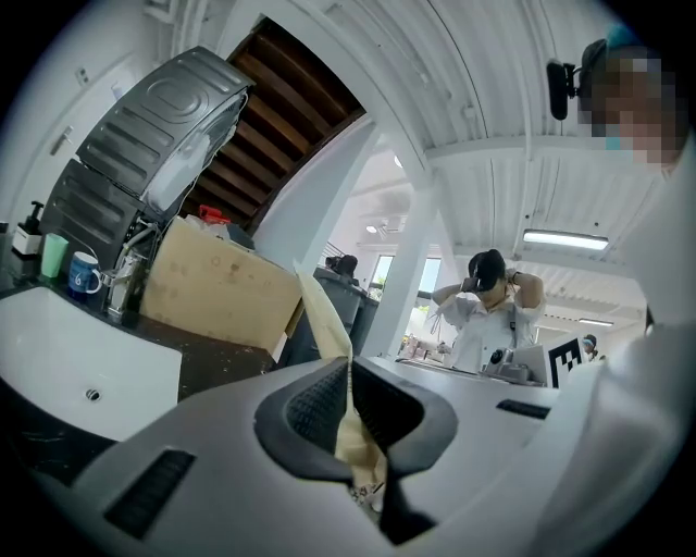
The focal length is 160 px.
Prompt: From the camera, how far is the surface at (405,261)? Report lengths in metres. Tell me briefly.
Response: Looks like 1.42 meters.

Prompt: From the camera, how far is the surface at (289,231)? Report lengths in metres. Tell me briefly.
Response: Looks like 1.18 meters.

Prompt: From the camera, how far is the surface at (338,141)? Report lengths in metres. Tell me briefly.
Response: Looks like 1.52 meters.

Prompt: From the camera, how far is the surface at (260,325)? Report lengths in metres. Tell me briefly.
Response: Looks like 0.54 meters.

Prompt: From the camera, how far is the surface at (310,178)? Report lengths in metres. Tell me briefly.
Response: Looks like 1.48 meters.

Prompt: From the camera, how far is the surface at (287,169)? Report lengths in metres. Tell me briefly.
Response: Looks like 1.52 meters.

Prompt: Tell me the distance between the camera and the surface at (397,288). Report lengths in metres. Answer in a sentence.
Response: I'd say 1.37 meters.

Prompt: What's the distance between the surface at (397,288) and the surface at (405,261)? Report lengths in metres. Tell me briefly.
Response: Straight line: 0.26 meters.

